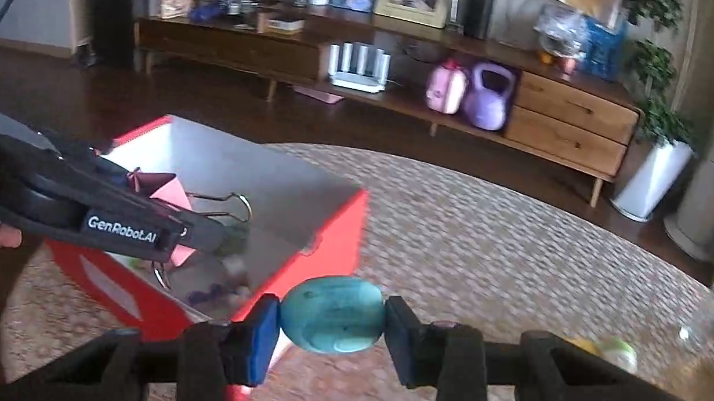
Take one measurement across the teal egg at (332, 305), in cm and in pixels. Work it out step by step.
Real size: about 2.5 cm
Opposite edges: (332, 276), (332, 353)
Size in pixels = 353 - 276 = 77 px
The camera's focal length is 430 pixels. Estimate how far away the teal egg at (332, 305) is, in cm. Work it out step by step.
Depth = focal length * real size / size in pixels = 430 * 2.5 / 77 = 14.0 cm
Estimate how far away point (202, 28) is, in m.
1.987
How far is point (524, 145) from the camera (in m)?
1.628
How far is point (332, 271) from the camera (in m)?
0.409
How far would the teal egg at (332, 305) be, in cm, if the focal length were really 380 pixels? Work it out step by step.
Depth = focal length * real size / size in pixels = 380 * 2.5 / 77 = 12.3 cm
